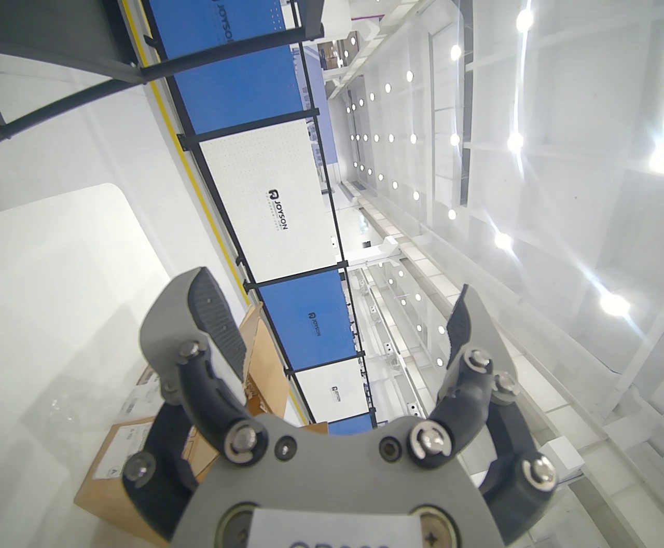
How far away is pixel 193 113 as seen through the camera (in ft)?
6.918

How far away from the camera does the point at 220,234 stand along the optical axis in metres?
2.612

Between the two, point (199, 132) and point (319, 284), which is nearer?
point (199, 132)

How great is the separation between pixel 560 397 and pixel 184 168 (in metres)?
6.698

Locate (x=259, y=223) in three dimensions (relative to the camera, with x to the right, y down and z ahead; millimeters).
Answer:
(-832, -553, 2647)

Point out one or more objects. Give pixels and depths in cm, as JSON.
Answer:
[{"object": "ceiling lights", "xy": [513, 141], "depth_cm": 331.1}]

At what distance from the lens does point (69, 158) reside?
3.512 ft

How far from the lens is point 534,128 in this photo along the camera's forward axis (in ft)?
9.813

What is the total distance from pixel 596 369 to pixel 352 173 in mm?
7447

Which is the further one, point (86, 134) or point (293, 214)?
point (293, 214)

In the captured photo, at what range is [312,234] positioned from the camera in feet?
9.104

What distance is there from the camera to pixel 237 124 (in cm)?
218.8

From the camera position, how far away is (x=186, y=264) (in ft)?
6.247

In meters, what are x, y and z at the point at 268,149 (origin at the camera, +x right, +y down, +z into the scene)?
(-0.650, -1.194, 2.320)

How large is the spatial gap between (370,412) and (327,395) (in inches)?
34.54

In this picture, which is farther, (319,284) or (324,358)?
(324,358)

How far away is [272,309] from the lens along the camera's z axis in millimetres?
3159

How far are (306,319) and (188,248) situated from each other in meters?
1.762
